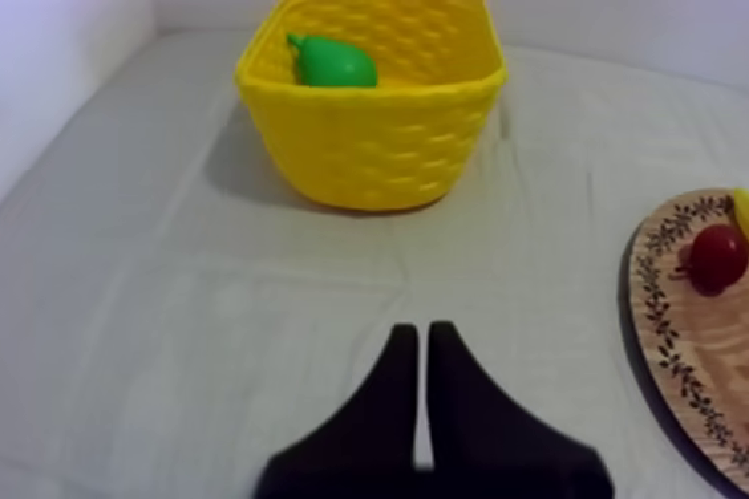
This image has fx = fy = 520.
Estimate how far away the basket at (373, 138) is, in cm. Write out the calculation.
Real size ≈ 17.2 cm
Opposite edges: (247, 106), (493, 106)
Apparent size = 493 - 247 = 246 px
Depth = focal length * real size / apparent size = 520 * 17.2 / 246 = 36.4 cm
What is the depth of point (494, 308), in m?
0.350
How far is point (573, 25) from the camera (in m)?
0.591
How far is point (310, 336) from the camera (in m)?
0.330
